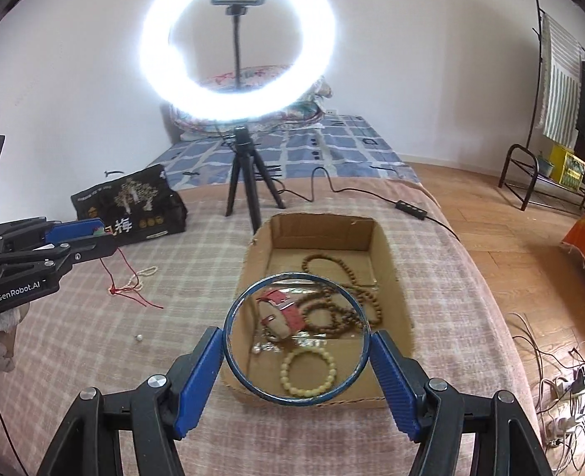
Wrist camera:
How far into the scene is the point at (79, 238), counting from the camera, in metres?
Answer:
0.141 m
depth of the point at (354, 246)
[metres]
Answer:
0.399 m
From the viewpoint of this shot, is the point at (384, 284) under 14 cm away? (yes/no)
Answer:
No
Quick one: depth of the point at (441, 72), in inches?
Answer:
48.8 in
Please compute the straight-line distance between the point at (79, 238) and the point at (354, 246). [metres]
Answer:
0.364 m
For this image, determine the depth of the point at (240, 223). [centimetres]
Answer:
49.8 cm
